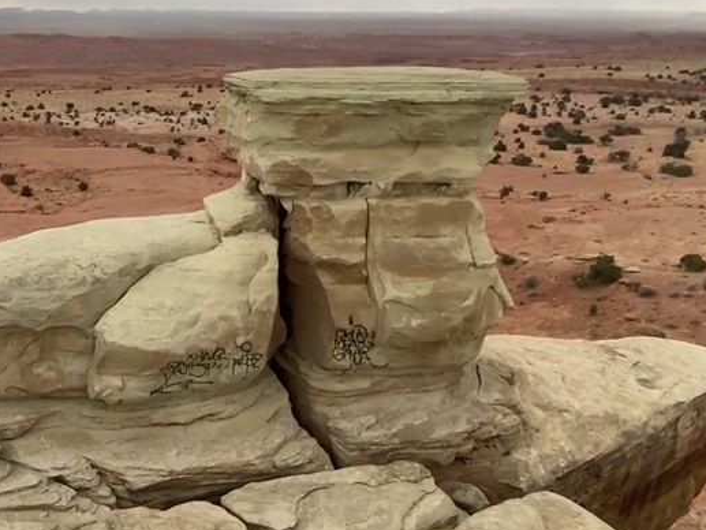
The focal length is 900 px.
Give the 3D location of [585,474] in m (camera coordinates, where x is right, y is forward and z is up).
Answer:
(2.71, 11.89, -2.55)

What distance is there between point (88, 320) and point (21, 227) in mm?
17023

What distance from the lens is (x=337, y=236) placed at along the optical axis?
34.9 feet

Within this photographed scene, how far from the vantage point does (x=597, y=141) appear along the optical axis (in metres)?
46.9

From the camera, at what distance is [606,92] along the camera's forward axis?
70804 mm

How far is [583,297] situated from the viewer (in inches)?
912

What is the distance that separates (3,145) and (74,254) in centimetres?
3213

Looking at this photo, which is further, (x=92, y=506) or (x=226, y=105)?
(x=226, y=105)

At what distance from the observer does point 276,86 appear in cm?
1017

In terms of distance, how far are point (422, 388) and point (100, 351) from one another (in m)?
4.05

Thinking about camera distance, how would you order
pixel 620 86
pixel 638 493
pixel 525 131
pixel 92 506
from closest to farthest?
pixel 92 506 < pixel 638 493 < pixel 525 131 < pixel 620 86

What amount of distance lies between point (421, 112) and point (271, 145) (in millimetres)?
1696

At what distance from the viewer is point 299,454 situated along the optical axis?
10176 millimetres

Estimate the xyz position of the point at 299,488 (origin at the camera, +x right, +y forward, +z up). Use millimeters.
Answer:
(-588, 9749, -2382)

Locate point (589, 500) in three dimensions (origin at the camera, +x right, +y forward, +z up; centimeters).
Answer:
(282, 1217, -293)

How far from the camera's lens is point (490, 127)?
1108cm

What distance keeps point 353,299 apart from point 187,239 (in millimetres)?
2035

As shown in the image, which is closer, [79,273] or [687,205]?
[79,273]

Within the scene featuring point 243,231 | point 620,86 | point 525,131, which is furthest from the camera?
point 620,86

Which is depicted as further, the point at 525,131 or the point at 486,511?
the point at 525,131

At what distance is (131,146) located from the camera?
131ft

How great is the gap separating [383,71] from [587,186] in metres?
25.8

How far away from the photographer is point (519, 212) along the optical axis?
31.0 meters
